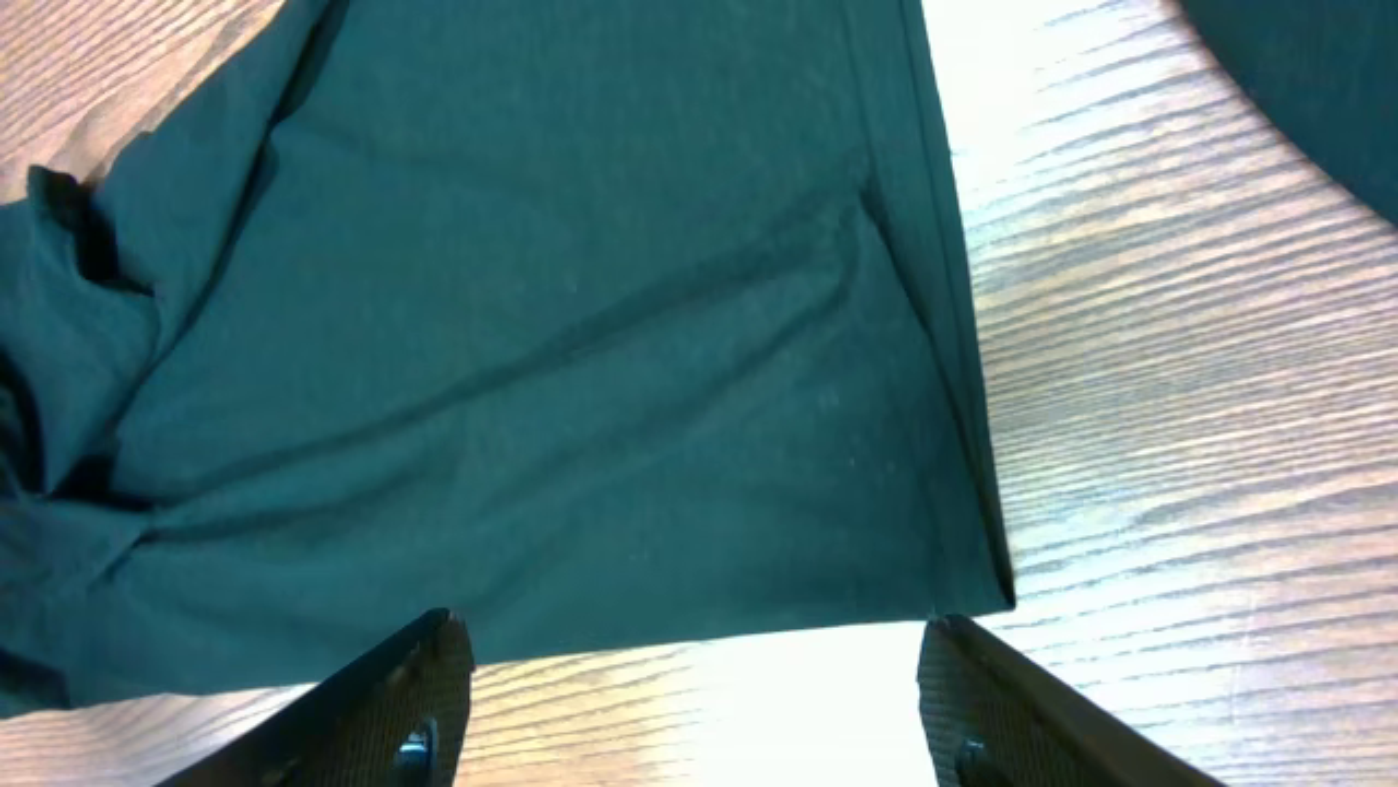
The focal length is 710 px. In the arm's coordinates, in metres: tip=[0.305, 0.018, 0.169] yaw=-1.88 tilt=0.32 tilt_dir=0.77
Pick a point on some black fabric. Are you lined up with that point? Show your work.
Black fabric: pixel (1307, 51)
Going straight down, the gripper lands at: (831, 357)
Error right in the picture: about 0.123 m
Error up in the picture: about 0.096 m
Picture right, in the arm's axes = (cos(yaw), sin(yaw)) = (cos(-1.88), sin(-1.88)) = (-0.304, -0.953)
Picture up, in the arm's axes = (-sin(yaw), cos(yaw)) = (0.953, -0.304)
Move = error right * picture right + error up * picture up = 0.123 * (-0.304, -0.953) + 0.096 * (0.953, -0.304) = (0.054, -0.146) m
New position = tip + move = (0.305, 0.018) + (0.054, -0.146) = (0.359, -0.128) m
Length of the move = sqrt(0.054^2 + (-0.146)^2) = 0.156 m
Lined up (within 0.02 m)? 0.156 >= 0.02, so no
